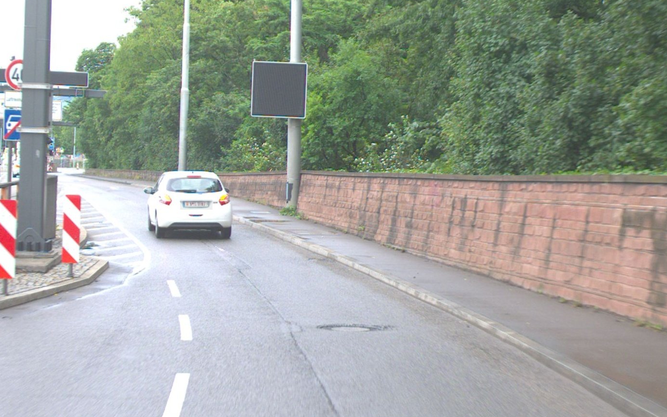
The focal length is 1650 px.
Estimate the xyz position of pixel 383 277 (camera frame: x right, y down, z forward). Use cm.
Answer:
(82, 112, 2687)

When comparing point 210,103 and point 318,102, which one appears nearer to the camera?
point 318,102

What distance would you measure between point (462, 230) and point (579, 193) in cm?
664

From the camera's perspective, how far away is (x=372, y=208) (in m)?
36.6

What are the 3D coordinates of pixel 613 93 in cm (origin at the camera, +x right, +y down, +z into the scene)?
(430, -175, 2544)

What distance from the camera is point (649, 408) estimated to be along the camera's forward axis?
41.7 ft

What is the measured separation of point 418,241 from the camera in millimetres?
31678

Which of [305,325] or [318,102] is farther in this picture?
[318,102]

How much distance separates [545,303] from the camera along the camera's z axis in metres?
22.4

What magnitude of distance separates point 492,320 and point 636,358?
3933 millimetres

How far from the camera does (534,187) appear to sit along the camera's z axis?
23.9 metres

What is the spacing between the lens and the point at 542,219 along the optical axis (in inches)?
921

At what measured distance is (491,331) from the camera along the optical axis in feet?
61.7

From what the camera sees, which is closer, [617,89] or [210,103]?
[617,89]

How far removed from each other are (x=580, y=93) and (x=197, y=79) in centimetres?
5336

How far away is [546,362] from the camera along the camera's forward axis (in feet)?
51.7

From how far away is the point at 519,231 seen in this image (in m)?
24.7

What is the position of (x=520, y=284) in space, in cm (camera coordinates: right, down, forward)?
(274, 111, 2418)

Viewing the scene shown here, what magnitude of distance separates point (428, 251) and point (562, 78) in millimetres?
5747

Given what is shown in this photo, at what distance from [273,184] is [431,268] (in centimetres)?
2436

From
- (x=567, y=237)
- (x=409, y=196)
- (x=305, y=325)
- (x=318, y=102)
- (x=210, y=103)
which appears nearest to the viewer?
(x=305, y=325)

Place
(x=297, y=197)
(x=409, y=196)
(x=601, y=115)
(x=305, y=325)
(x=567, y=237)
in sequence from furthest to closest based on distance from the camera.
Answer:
(x=297, y=197)
(x=409, y=196)
(x=601, y=115)
(x=567, y=237)
(x=305, y=325)

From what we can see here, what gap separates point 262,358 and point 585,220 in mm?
6444
